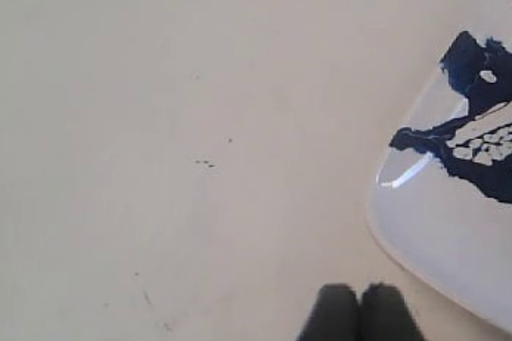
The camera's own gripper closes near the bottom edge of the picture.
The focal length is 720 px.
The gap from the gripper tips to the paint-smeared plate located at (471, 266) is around 0.16 metres.
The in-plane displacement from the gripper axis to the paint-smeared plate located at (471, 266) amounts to 0.04 metres to the right and 0.06 metres down.
